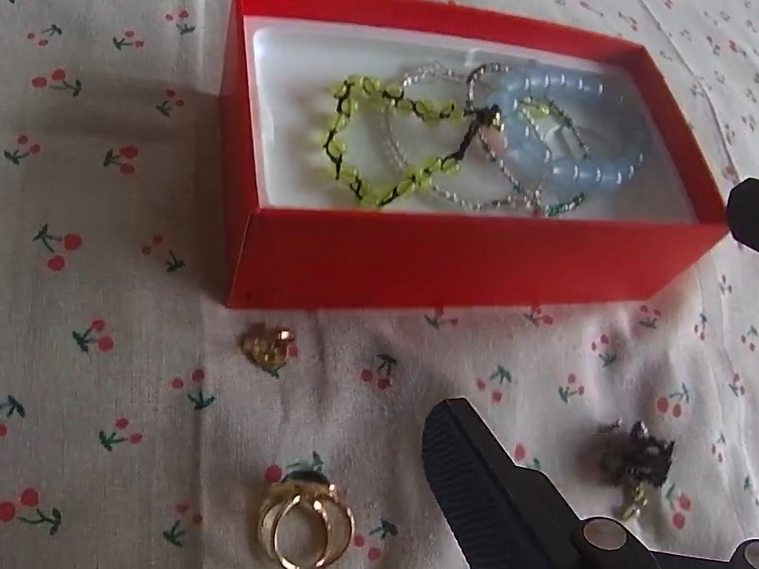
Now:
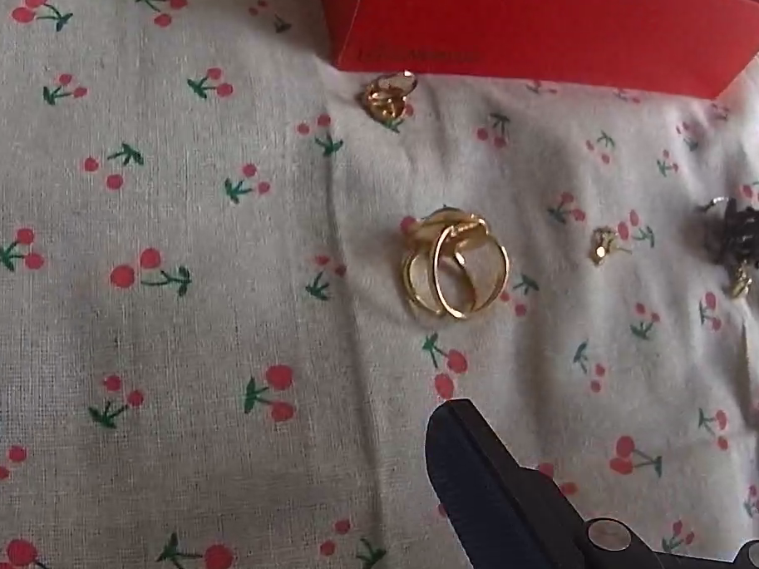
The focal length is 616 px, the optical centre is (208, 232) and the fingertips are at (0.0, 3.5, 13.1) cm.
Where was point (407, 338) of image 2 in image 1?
out of view
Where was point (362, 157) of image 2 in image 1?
[234, 409]
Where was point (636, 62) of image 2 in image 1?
[550, 288]
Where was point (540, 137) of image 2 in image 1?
[427, 378]
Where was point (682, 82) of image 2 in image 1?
[609, 291]
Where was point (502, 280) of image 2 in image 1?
[349, 536]
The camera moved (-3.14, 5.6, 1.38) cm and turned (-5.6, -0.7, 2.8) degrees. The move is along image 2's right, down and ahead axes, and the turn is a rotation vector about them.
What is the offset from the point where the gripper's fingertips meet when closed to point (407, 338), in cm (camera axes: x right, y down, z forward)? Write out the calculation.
In image 1: out of view, so can't triangulate
Estimated depth ≈ 14.6 cm
Right of the camera ≈ 5.0 cm
Down from the camera ≈ 2.6 cm
Offset = (right, down, depth) - fingertips = (5.0, 2.6, 14.6) - (0.0, 3.5, 13.1) = (5.0, -0.9, 1.5) cm
Between the fingers? no
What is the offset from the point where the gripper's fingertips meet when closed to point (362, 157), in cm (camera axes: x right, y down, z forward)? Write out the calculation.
In image 1: (234, 409)
Lens distortion: small
Without the rotation = (234, 409) rotated by (5.6, 0.7, -2.8) degrees = (248, 344)
Disparity in y = 344 - 157 = 187 px
Pixels from centre = 344 - 232 = 112 px
Depth = (focal length · move down - pixels from centre · move ahead) / disparity = (616 · 5.6 - 112 · 1.38) / 187 = (3449.6 - 154.56) / 187 = 3295.04 / 187 = 17.6 cm
Right of the camera = (x - centre x) · depth / focal length = (362 - 208) · 17.6 / 616 = 4.4 cm
Down from the camera = (y - centre y) · depth / focal length = (157 - 232) · 17.6 / 616 = -2.1 cm
Offset = (right, down, depth) - fingertips = (4.4, -2.1, 17.6) - (0.0, 3.5, 13.1) = (4.4, -5.6, 4.5) cm
Between the fingers? no
